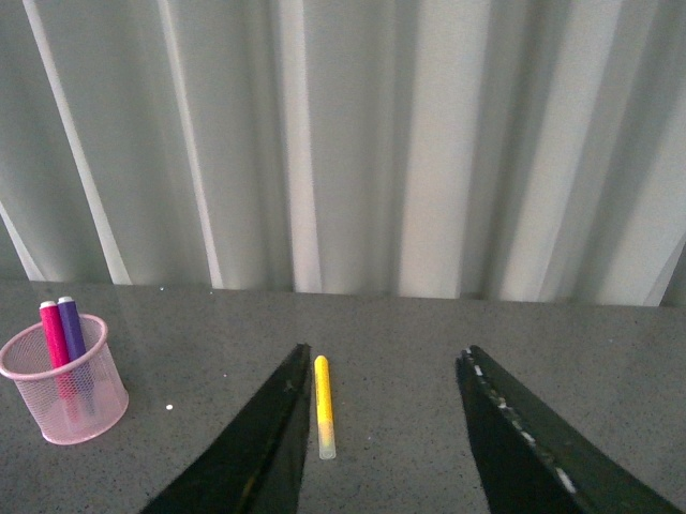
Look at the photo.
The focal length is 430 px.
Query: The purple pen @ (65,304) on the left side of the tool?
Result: yes
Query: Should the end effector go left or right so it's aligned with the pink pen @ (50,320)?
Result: left
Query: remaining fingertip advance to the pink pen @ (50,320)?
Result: about 9.7 inches
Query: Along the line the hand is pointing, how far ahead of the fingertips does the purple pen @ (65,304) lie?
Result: about 10.2 inches
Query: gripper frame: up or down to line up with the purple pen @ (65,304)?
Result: down
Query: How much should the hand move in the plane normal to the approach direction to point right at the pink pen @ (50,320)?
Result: 11.4 inches left, 7.2 inches down
